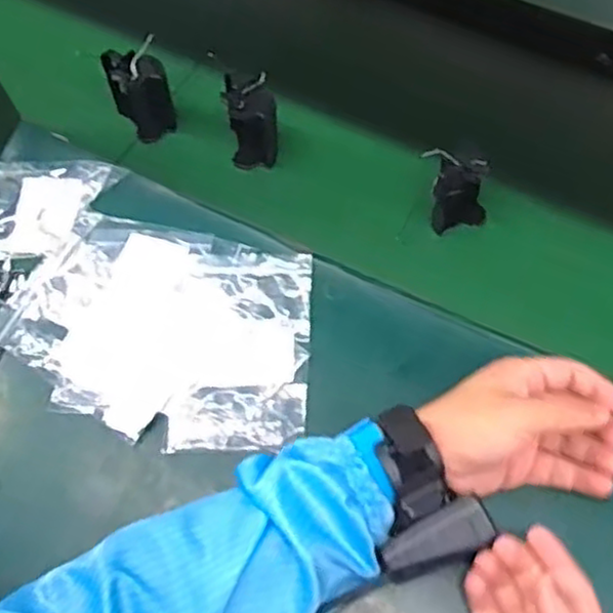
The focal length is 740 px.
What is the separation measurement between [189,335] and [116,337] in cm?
5.4

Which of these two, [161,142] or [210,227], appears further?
[161,142]

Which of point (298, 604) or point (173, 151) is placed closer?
point (298, 604)

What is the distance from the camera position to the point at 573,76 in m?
0.801

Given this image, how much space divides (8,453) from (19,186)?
0.721 feet

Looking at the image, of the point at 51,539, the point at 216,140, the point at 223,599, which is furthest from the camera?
the point at 216,140

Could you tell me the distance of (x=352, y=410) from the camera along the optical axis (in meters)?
0.543

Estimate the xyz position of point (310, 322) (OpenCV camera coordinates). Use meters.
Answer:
(0.003, 0.012, 0.558)

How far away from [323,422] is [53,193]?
290 millimetres

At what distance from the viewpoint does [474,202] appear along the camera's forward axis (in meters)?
0.604

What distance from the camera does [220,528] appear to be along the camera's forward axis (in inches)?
17.18

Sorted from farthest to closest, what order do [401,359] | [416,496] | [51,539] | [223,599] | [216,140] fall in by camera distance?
[216,140] → [401,359] → [51,539] → [416,496] → [223,599]

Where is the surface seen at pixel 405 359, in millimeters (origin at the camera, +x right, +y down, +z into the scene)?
(77, 41, 568)

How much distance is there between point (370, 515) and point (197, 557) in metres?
0.102

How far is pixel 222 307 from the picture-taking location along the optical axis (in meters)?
0.566

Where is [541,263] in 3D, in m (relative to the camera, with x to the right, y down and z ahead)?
(0.193, -0.035, 0.594)

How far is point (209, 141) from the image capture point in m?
0.654

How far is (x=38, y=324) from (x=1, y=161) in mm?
162

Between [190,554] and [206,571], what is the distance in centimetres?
1.4

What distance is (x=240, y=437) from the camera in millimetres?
526

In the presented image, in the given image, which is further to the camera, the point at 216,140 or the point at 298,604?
the point at 216,140

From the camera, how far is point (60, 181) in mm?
618

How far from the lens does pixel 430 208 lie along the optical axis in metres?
0.593
